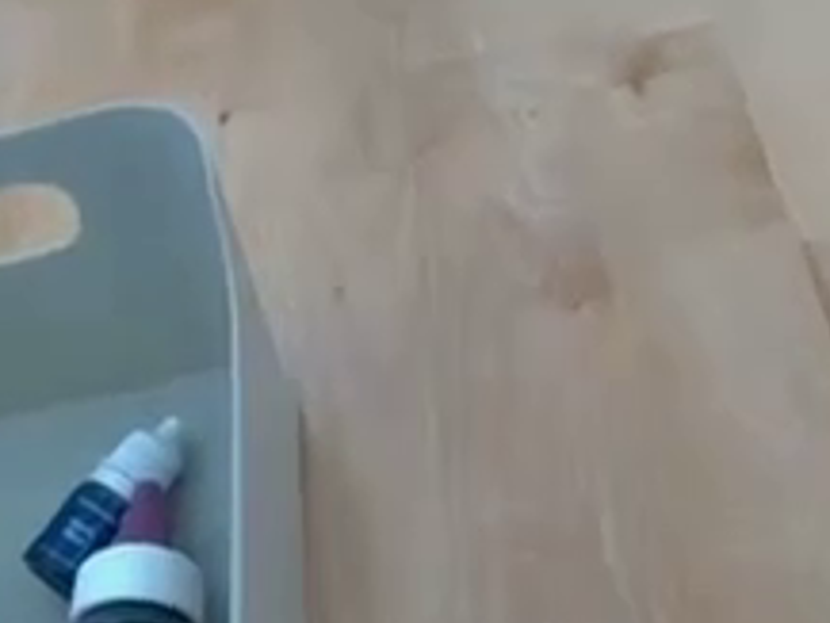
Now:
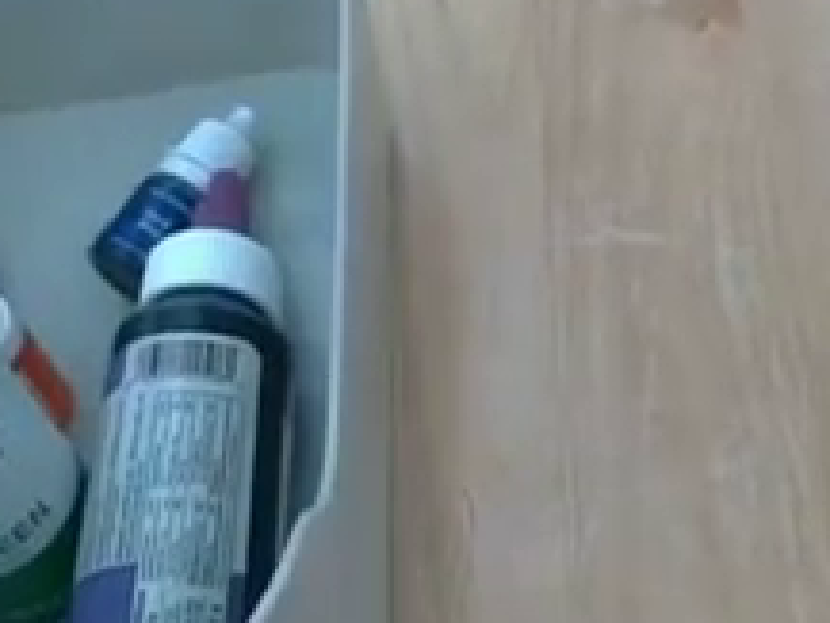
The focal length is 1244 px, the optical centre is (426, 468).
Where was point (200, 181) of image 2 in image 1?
[126, 491]
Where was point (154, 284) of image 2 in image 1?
[82, 600]
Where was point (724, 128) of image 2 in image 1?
[601, 398]
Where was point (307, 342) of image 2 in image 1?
out of view
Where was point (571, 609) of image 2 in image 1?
out of view
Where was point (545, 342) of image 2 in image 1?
[449, 616]
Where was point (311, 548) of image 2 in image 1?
out of view
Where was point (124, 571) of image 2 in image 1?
out of view
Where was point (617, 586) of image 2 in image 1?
out of view
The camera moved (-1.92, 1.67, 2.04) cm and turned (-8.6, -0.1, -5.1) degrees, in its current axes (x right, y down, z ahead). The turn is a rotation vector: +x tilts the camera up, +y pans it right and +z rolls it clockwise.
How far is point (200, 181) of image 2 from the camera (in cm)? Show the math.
In image 1: (126, 491)
Lens distortion: small
With the camera's turn undone = (126, 491) rotated by (8.6, 0.1, 5.1) degrees = (133, 277)
Shift in y = 277 - 181 = 96 px
Pixels from centre = 277 - 468 = -191 px
Depth = (focal length * move down - pixels from centre * move ahead) / shift = (1244 * 1.67 - (-191) * 2.04) / 96 = (2077.48 - (-389.64)) / 96 = 2467.12 / 96 = 25.7 cm
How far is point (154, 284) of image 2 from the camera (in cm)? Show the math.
In image 1: (82, 600)
Lens distortion: small
With the camera's turn undone = (82, 600) rotated by (8.6, 0.1, 5.1) degrees = (83, 382)
Shift in y = 382 - 284 = 98 px
Pixels from centre = 382 - 468 = -86 px
Depth = (focal length * move down - pixels from centre * move ahead) / shift = (1244 * 1.67 - (-86) * 2.04) / 98 = (2077.48 - (-175.44)) / 98 = 2252.92 / 98 = 23.0 cm
